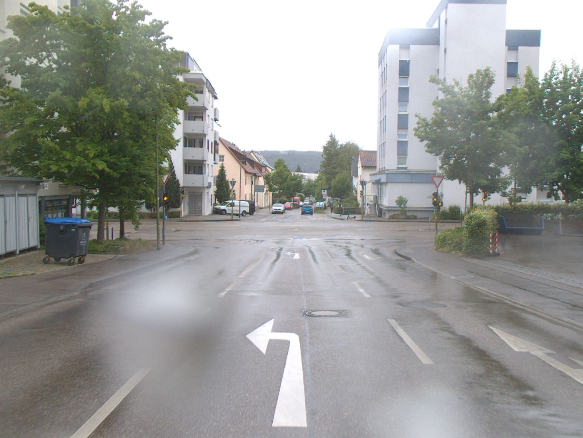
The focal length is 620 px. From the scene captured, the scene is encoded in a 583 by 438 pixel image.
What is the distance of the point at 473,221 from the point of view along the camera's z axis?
931 inches

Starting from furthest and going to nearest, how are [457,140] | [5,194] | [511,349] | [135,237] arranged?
[457,140]
[135,237]
[5,194]
[511,349]

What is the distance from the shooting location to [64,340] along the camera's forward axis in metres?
7.85

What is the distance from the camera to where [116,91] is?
949 inches

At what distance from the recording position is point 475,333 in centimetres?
843

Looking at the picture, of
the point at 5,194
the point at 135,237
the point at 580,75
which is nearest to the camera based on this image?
the point at 5,194

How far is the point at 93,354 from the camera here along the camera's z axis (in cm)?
697

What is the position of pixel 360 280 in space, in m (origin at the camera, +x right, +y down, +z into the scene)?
(1.71, 1.46, 15.37)

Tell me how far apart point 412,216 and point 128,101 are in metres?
46.2

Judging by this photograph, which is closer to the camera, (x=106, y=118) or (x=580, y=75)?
(x=106, y=118)

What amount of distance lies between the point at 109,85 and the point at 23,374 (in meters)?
18.3

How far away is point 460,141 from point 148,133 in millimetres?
15735

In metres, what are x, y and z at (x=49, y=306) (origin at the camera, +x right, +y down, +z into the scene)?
(-4.15, 1.43, 10.85)

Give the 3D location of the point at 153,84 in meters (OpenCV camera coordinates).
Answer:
(-5.18, -4.83, 23.61)

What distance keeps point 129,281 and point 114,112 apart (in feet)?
31.3

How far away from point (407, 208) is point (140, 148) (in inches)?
1840

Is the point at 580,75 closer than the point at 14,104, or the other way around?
the point at 14,104

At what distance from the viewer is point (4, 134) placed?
87.3 feet

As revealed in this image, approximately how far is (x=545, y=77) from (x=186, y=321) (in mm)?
32465

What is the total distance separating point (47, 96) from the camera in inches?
908

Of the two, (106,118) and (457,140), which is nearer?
(106,118)

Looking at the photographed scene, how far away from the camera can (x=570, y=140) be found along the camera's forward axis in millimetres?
36990

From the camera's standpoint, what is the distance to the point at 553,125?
121 feet
